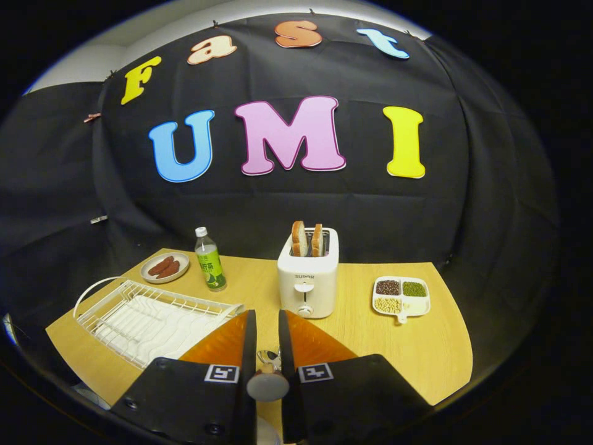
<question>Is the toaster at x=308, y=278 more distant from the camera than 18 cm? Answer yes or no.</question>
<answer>yes</answer>
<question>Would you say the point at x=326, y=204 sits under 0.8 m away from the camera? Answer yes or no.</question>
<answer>yes</answer>
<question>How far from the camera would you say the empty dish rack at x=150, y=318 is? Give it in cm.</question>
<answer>35.2</answer>
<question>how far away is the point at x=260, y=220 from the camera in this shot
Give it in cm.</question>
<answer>70.6</answer>
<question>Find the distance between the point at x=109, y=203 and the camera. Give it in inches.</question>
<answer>27.7</answer>
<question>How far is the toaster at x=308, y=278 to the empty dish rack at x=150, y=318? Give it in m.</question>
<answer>0.414</answer>
